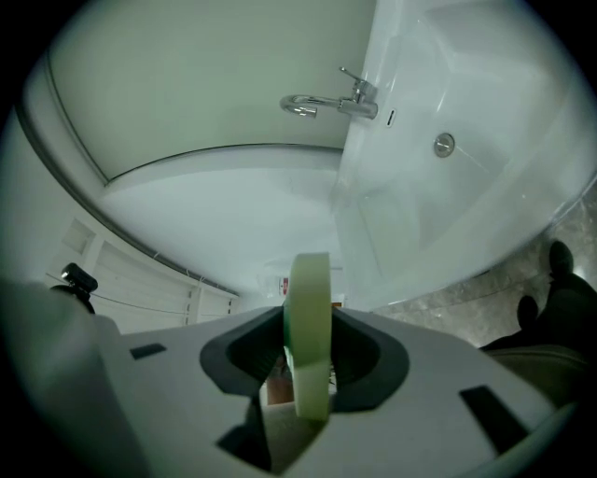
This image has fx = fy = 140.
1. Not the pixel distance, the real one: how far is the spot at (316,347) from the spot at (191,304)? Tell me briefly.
About 289.6 centimetres.
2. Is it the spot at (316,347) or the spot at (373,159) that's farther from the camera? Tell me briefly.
the spot at (373,159)
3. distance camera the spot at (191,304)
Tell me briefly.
Roughly 193.1 centimetres from the viewpoint.
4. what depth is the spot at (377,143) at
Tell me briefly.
About 35.7 centimetres.
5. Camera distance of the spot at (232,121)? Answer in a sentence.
The camera is 46.6 centimetres from the spot at (232,121).
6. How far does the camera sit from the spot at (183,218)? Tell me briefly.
Estimated at 77.5 centimetres.
